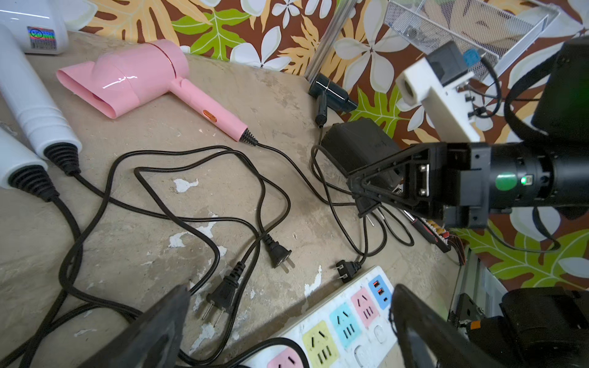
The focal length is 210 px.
Is the white power strip located at the right of the gripper, in this picture? Return a boolean.
True

9 cm forward along the gripper axis — would that still leave it short of the white power strip? Return a boolean.
False

Which ways, and how much each, should the gripper shift so its fingertips land on the black plug at x=219, y=298?
7.1 cm to the left, 9.9 cm down and 6.9 cm forward, gripper frame.

Check the wrist cam and decide if the hand goes up or down to aim at the white power strip.
Down, in the camera frame.

